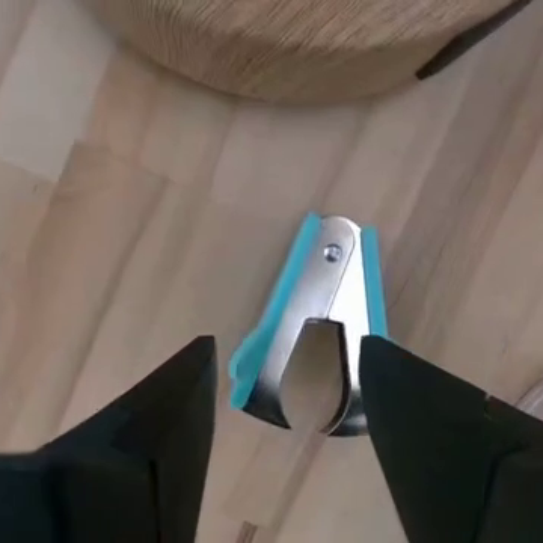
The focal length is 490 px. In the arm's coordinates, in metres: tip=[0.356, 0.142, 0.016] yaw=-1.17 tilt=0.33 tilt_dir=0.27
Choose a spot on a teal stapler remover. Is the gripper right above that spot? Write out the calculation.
Teal stapler remover: at (322, 284)
Going straight down, the gripper lands at: (283, 348)
Error right in the picture ~ 0.011 m
Error up in the picture ~ 0.017 m
Picture right, in the arm's axes = (cos(yaw), sin(yaw)) = (cos(-1.17), sin(-1.17)) = (0.390, -0.921)
Picture up, in the arm's axes = (-sin(yaw), cos(yaw)) = (0.921, 0.390)
Move = error right * picture right + error up * picture up = 0.011 * (0.390, -0.921) + 0.017 * (0.921, 0.390) = (0.020, -0.004) m
Goal = tip + move = (0.356, 0.142) + (0.020, -0.004) = (0.376, 0.138) m
Distance to move = sqrt(0.020**2 + (-0.004)**2) = 0.02040 m
Lined up (within 0.02 m)? 0.02040 >= 0.02, so no
